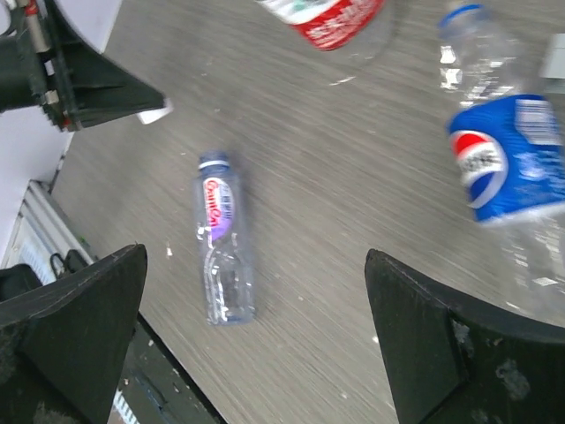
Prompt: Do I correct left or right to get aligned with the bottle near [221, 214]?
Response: Left

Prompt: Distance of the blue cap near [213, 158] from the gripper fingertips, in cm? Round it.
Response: Approximately 27 centimetres

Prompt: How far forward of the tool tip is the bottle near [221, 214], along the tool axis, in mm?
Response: Approximately 160 millimetres

